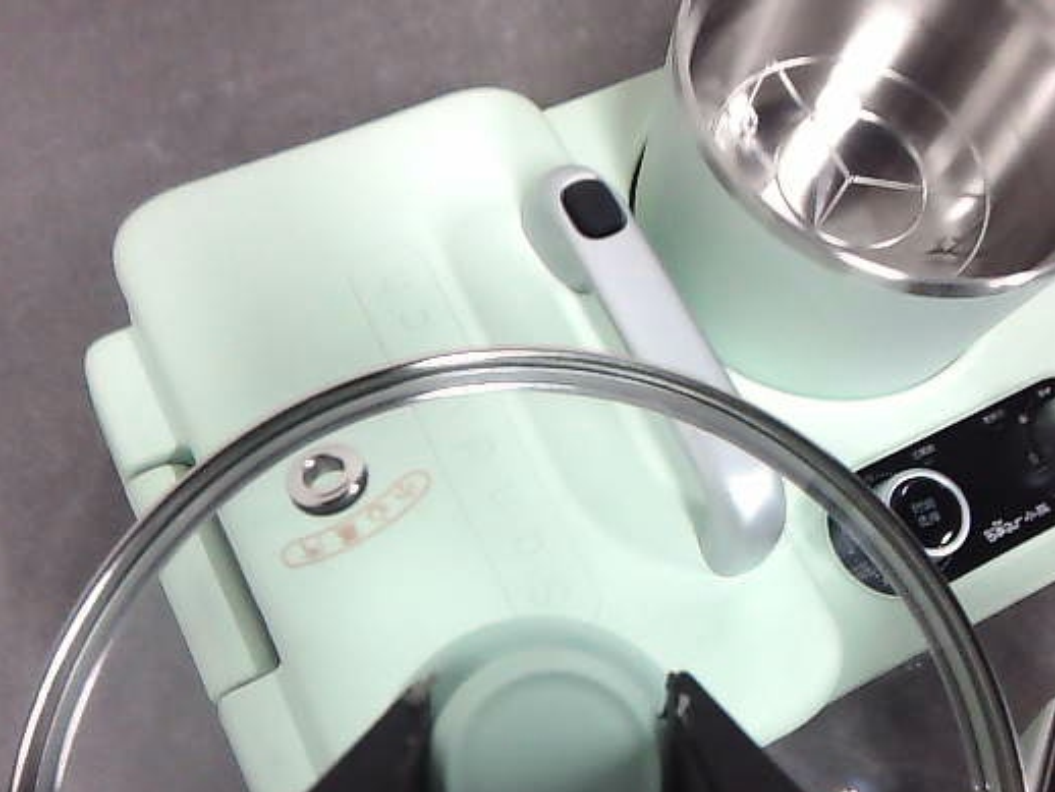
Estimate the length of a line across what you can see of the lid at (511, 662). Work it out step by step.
Actual size ≈ 15.3 cm
Edges: (51, 662), (982, 662)
Size in the image = 982 − 51 = 931 px
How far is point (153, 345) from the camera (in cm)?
30.8
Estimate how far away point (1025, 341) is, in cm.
37.4
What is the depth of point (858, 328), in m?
0.303
